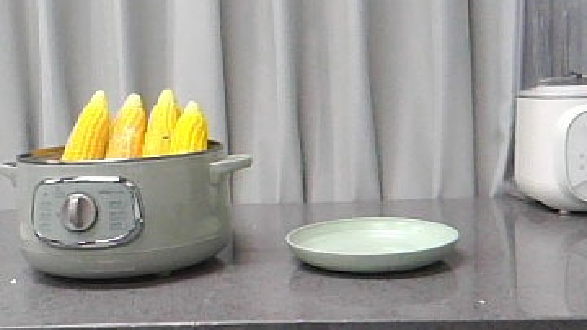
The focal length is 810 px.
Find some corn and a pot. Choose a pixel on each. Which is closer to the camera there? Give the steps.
Corn: pixel (88, 134), depth: about 99.3 cm
Pot: pixel (114, 216), depth: about 83.4 cm
Compare the depths: 83.4 < 99.3
Answer: pot
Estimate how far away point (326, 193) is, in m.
1.363
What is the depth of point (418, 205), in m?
1.282
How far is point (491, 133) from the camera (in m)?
1.325
